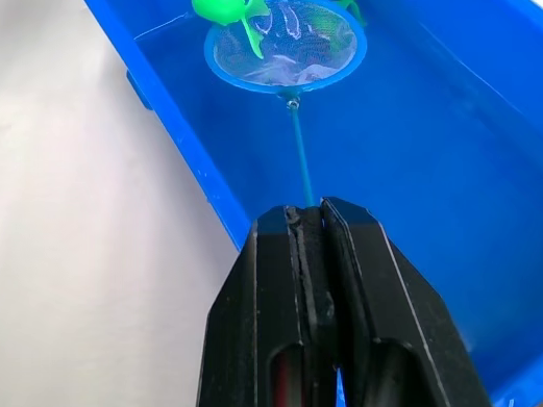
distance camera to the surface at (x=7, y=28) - 0.34 m
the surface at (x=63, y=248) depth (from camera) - 0.24 m
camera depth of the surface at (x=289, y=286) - 0.06 m
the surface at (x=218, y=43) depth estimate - 0.20 m
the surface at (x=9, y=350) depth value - 0.22 m
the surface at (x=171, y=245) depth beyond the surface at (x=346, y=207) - 0.15 m
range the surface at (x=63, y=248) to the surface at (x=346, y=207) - 0.21 m
